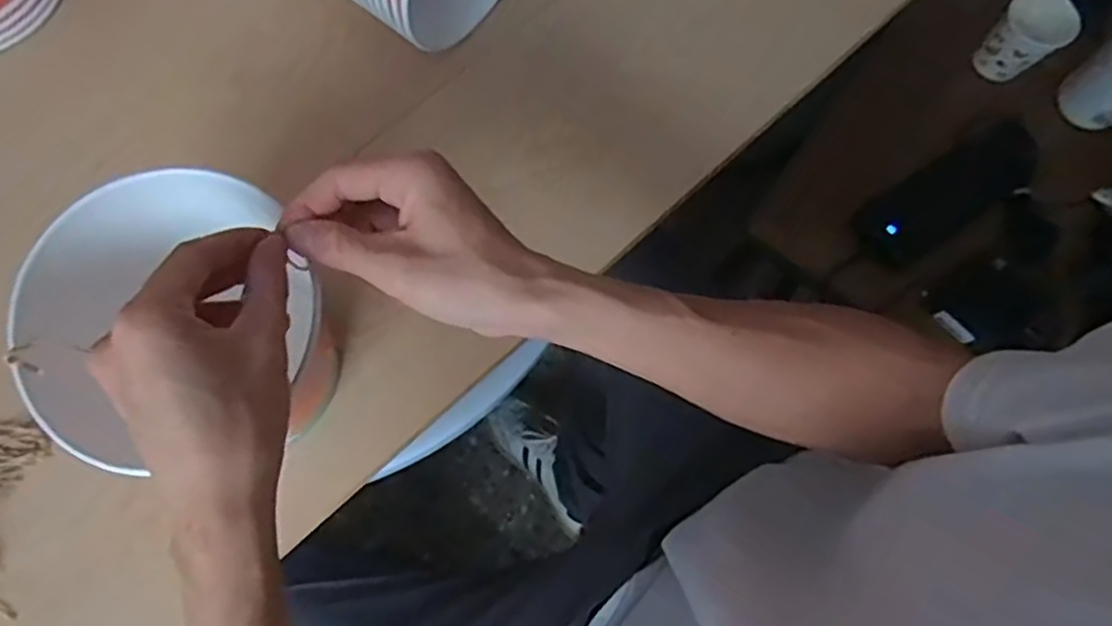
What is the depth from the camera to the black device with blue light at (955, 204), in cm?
73.8
